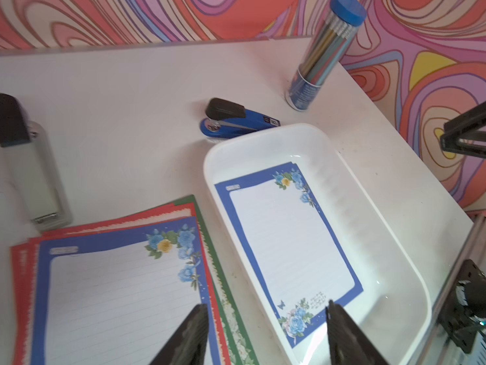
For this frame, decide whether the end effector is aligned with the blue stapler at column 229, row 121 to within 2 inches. no
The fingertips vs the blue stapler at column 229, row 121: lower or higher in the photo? In the photo, the fingertips appear lower than the blue stapler at column 229, row 121.
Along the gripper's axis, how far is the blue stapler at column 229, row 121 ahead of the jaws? 335 millimeters in the pointing direction.
